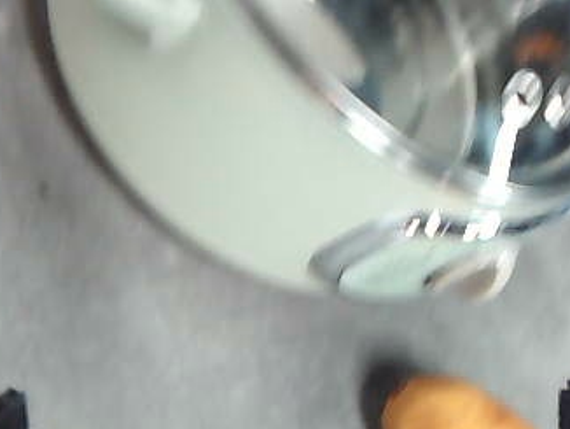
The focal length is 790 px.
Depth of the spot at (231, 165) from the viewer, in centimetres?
28.0 centimetres
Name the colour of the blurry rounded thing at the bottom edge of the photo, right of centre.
Orange
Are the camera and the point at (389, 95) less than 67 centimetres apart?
yes
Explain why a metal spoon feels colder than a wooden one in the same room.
Metal conducts heat away from your hand faster than wood does, so it feels colder even at the same temperature.
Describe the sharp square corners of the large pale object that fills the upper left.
The large pale object has no square corners in view; its visible outer edge is a smooth curve.
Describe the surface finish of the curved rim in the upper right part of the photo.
It is smooth and shiny like chrome, with bright reflections.
